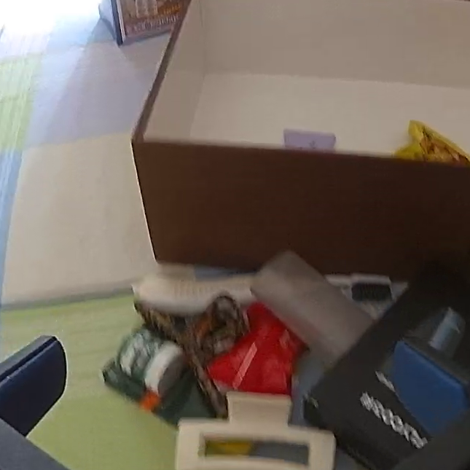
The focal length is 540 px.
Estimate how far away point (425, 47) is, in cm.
49.5
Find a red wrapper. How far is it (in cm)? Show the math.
Pixel: (260, 352)
Endpoints: (236, 342), (291, 380)
Span in pixels = √((291 - 236)² + (380 - 342)²) = 67 px
Actual span ≈ 4.1 cm
Distance from the camera = focal length · actual span / span in pixels = 540 · 4.1 / 67 = 33.0 cm
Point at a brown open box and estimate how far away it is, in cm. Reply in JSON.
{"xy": [388, 213], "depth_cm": 32.5}
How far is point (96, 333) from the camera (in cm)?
36.2
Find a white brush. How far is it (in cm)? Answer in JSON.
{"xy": [191, 290], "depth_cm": 36.9}
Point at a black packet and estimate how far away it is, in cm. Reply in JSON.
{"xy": [363, 388], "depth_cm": 28.3}
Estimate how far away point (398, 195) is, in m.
0.31
